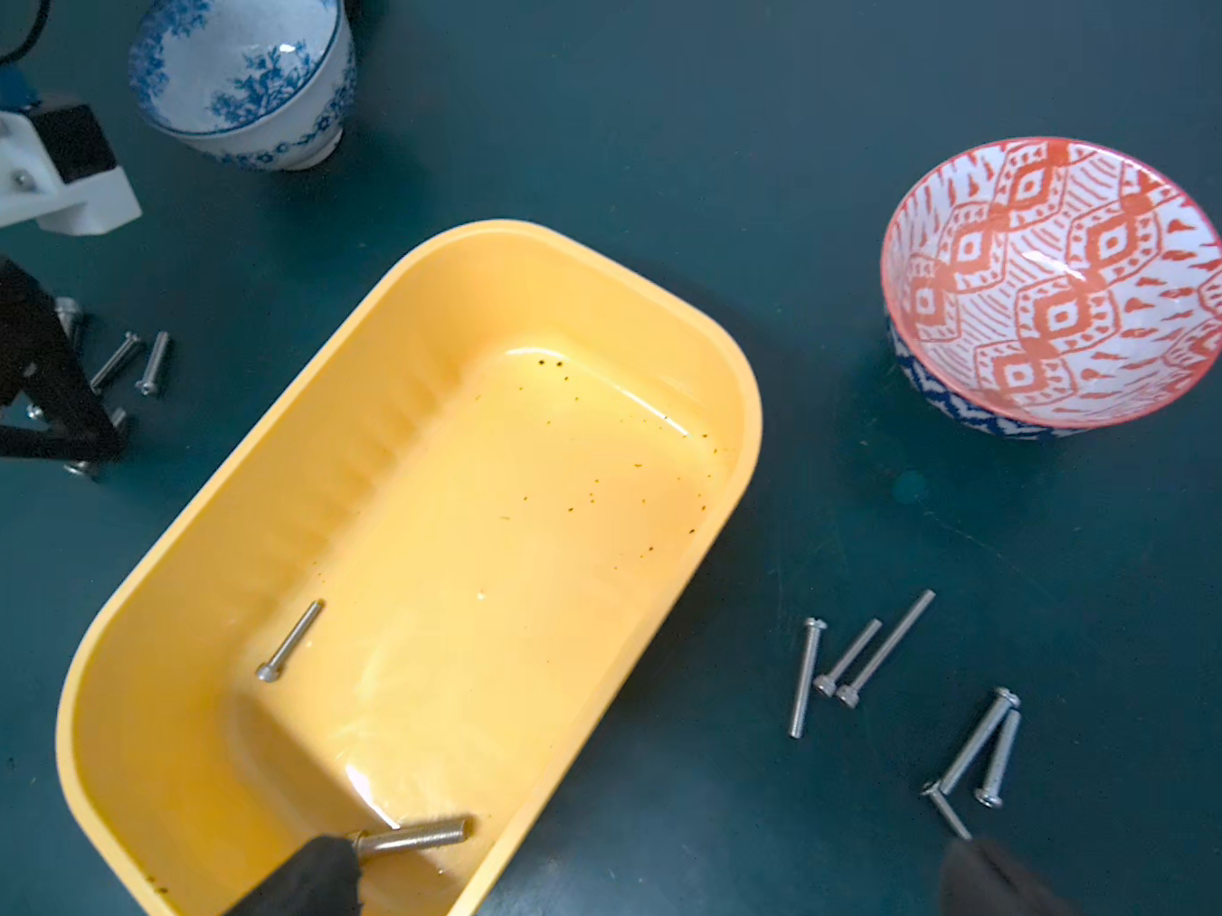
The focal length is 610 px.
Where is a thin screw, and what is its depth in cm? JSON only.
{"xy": [846, 691], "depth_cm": 23.7}
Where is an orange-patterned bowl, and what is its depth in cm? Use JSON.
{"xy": [1056, 273], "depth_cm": 26.2}
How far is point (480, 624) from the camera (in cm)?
26.3
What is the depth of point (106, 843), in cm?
18.7
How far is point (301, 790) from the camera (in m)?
0.248
